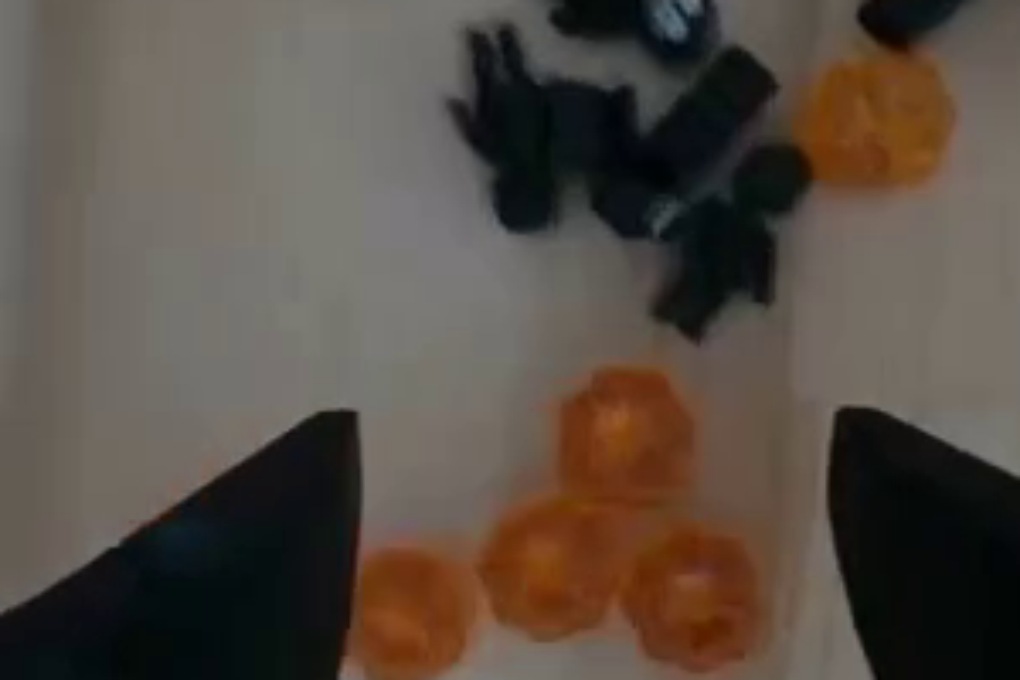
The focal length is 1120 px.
**how wide is the small translucent orange pumpkin trinket at x=627, y=419, more than 1 cm? Write 1 for yes and 0 for no.**
1

